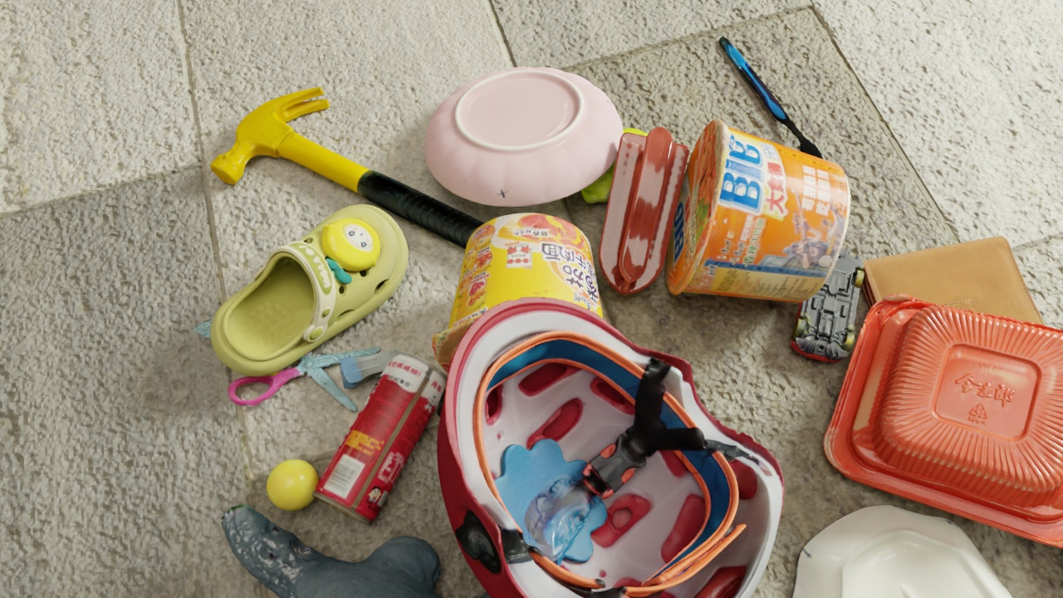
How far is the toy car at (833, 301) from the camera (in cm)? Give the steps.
Edge pixels: (845, 250), (817, 360)
True size across the line of sight ~ 9.9 cm
Size in pixels = sqrt((845 - 817)**2 + (360 - 250)**2) = 114 px
Focal length ~ 760 px
Depth = focal length * true size / size in pixels = 760 * 9.9 / 114 = 66.0 cm
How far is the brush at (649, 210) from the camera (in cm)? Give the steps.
Edge pixels: (659, 127), (625, 294)
True size across the line of sight ~ 15.1 cm
Size in pixels = sqrt((659 - 625)**2 + (294 - 127)**2) = 170 px
Depth = focal length * true size / size in pixels = 760 * 15.1 / 170 = 67.5 cm
